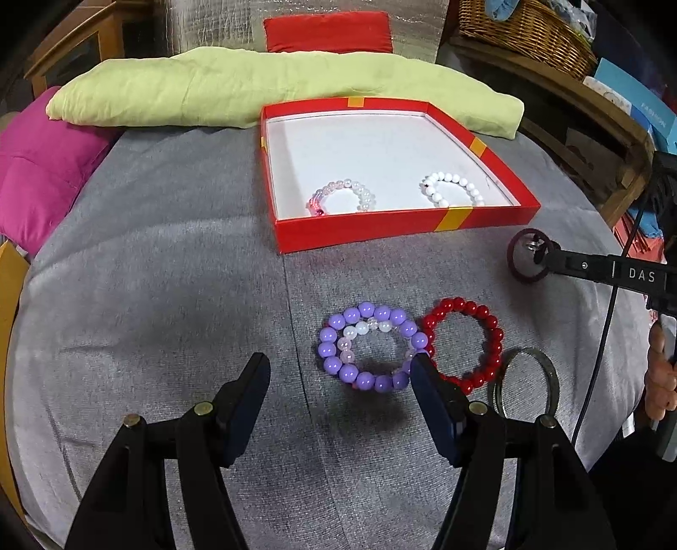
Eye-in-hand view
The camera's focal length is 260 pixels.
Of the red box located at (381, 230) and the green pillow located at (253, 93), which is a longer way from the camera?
The green pillow.
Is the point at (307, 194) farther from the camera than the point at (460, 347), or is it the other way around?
The point at (307, 194).
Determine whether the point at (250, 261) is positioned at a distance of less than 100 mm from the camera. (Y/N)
N.
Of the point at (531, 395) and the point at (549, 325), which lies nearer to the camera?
The point at (531, 395).
